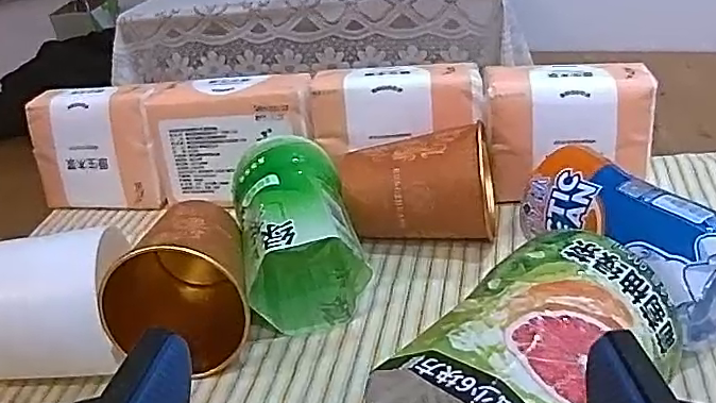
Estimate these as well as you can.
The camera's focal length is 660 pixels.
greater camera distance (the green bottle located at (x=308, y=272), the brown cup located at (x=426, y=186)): brown cup
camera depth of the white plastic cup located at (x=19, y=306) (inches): 10.6
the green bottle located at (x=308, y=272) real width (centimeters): 5.6
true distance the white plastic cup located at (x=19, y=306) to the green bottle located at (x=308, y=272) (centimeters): 14.4
